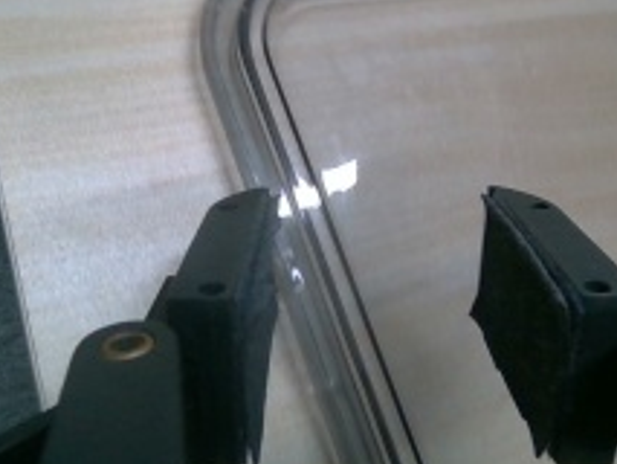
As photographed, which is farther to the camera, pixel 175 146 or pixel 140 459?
pixel 175 146

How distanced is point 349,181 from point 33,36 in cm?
6.4

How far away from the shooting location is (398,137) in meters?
0.132

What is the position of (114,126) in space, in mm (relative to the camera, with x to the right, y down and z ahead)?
(-34, -19, 111)

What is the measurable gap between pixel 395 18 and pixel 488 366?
0.257ft

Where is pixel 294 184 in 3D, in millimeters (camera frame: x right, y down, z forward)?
(-3, -9, 120)

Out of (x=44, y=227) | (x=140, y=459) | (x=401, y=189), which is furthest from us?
(x=401, y=189)

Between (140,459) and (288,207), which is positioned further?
(288,207)

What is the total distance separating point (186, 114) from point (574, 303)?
78 millimetres

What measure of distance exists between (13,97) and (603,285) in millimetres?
95

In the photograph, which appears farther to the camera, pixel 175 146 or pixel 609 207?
pixel 609 207

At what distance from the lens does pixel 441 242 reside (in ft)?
0.421

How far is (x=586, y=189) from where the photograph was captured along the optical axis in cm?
14.7

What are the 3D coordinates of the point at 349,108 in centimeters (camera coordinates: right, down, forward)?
(0.9, -2.6, 12.9)

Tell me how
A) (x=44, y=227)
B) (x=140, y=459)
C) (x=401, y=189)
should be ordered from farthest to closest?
(x=401, y=189), (x=44, y=227), (x=140, y=459)

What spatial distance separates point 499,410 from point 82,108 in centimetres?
9.5

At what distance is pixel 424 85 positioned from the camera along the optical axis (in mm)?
138

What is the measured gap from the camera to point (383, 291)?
0.120m

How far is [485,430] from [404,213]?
0.044 m

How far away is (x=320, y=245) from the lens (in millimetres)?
118

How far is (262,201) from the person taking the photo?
91 millimetres

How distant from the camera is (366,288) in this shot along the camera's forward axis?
119 mm

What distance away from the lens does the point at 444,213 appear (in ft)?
0.428
